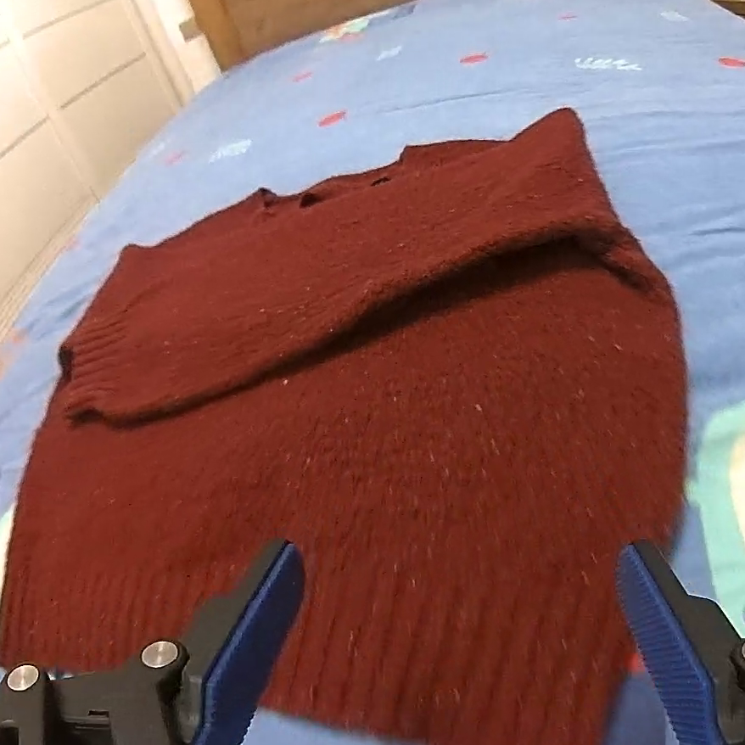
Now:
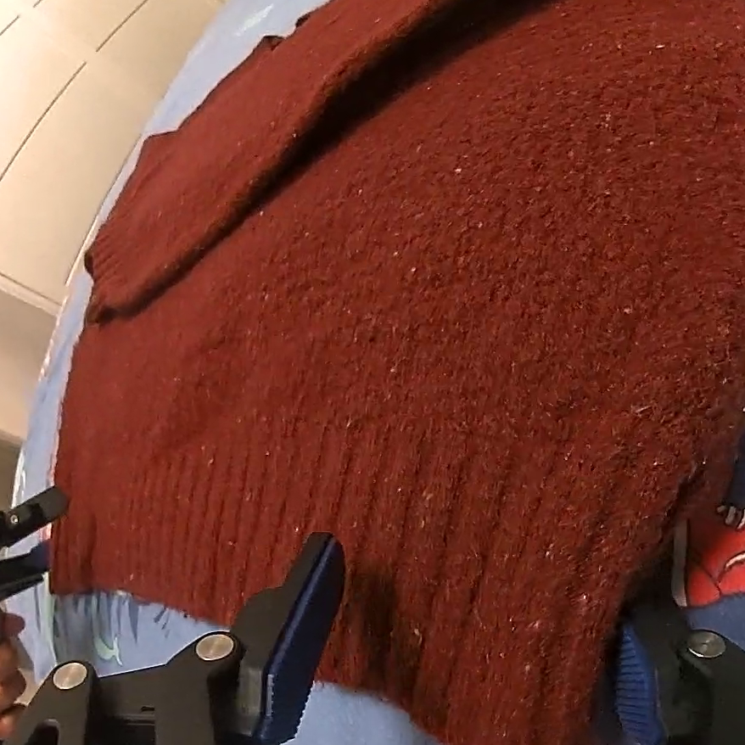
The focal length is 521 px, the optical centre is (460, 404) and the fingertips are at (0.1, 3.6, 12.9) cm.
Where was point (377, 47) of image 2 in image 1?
[411, 281]
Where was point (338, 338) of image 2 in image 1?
[382, 508]
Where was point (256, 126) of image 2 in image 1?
[281, 302]
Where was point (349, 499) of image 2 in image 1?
[399, 616]
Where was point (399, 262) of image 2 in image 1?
[435, 464]
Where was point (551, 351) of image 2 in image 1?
[546, 538]
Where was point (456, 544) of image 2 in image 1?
[485, 645]
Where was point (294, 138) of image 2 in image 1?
[329, 333]
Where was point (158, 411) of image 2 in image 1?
[173, 528]
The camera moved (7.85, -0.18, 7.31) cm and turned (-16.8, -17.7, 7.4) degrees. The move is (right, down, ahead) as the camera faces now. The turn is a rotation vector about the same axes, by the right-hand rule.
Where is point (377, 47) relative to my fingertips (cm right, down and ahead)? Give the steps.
Same point in image 1: (411, 281)
Lens distortion: too large to triangulate
Depth by eye: about 17.8 cm
Right of the camera: about -3.5 cm
Down from the camera: about -14.9 cm
From the fingertips = (right, down, depth) - fingertips = (-3.5, -14.9, 17.8) - (0.1, 3.6, 12.9) = (-3.6, -18.5, 4.9) cm
Would closing now pinch that exact spot? no
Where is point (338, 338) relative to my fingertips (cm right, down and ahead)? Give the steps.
Same point in image 1: (382, 508)
Lens distortion: small
Without the rotation = (382, 508) rotated by (16.8, 17.7, -7.4) degrees = (549, 352)
Disparity in x = 549 - 338 = 211 px
Pixels from centre = 549 - 460 = 89 px
Depth = (focal length * move right - pixels from centre * move ahead) / disparity = (521 * 7.85 - 89 * 7.31) / 211 = (4089.85 - 650.59) / 211 = 3439.26 / 211 = 16.3 cm
Right of the camera = (x - centre x) * depth / focal length = (338 - 460) * 16.3 / 521 = -3.8 cm
Down from the camera = (y - centre y) * depth / focal length = (338 - 404) * 16.3 / 521 = -2.1 cm
From the fingertips = (right, down, depth) - fingertips = (-3.8, -2.1, 16.3) - (0.1, 3.6, 12.9) = (-3.9, -5.7, 3.4) cm
Would closing now pinch that exact spot? no
